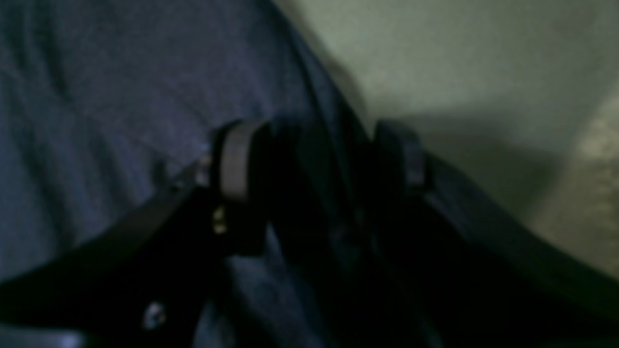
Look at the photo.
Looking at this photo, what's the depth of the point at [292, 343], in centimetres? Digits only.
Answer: 11.8
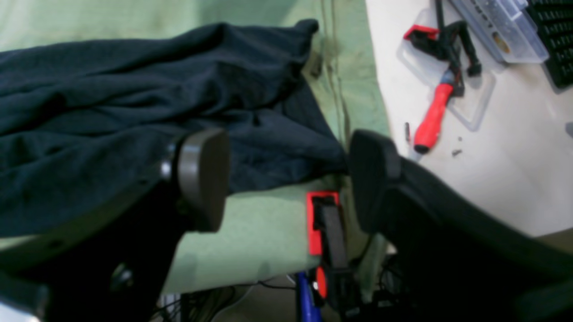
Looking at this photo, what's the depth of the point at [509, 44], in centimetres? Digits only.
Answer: 27.5
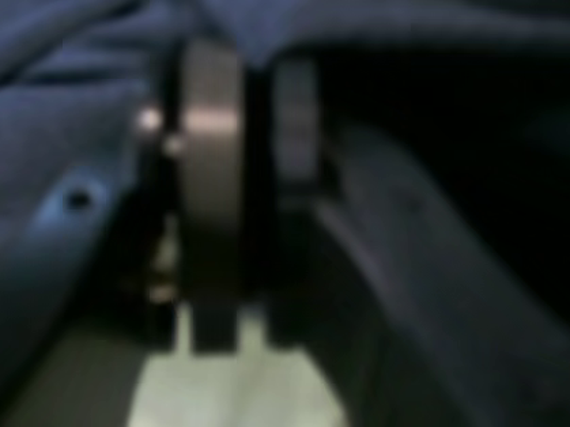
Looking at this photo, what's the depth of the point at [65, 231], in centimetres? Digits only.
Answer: 8.0
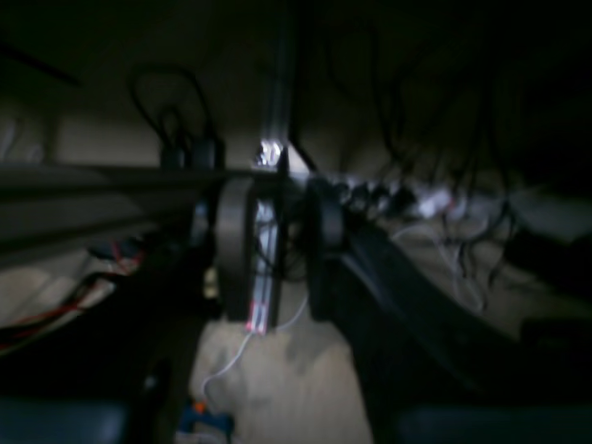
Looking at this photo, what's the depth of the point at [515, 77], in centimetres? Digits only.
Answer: 44.6
